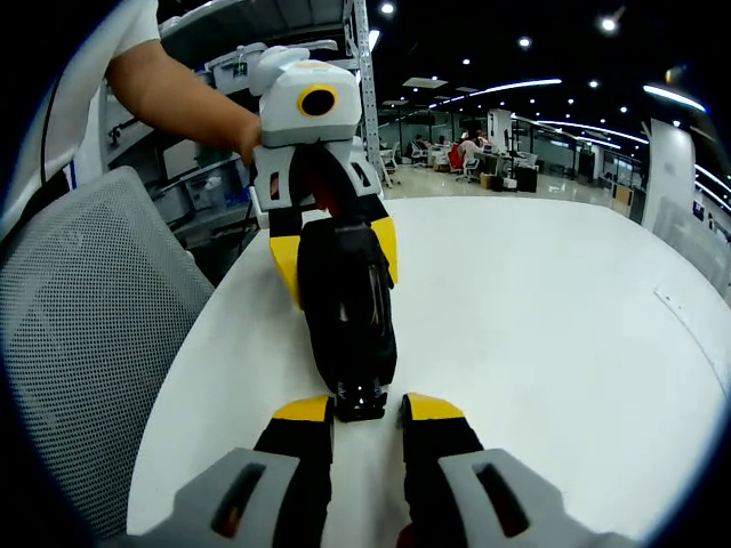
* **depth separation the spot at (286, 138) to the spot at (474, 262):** 101mm.
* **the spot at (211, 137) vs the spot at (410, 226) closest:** The spot at (211, 137).
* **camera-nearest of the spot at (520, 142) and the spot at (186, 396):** The spot at (186, 396).
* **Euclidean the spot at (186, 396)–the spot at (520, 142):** 6653mm.
